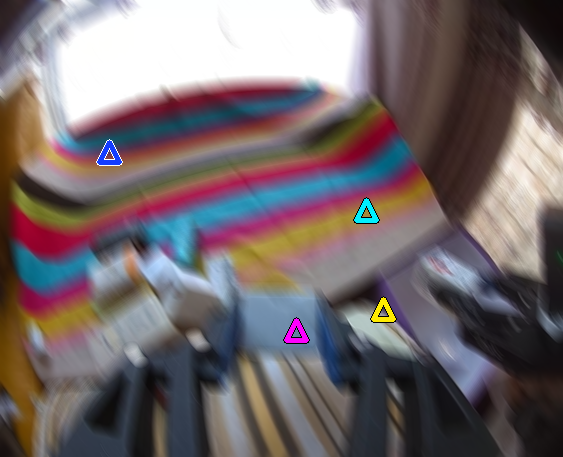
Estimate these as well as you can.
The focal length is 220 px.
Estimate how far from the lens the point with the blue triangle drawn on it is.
Close to 0.412 meters.
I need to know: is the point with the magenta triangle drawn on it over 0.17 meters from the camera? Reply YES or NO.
NO
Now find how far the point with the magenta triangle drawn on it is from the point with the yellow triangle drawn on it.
Roughly 0.213 meters.
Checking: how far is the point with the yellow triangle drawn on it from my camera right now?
It's 0.259 meters away.
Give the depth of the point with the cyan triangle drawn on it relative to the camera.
It's roughly 0.359 meters from the lens.
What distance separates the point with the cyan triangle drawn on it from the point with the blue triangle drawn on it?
Best guess: 0.634 meters.
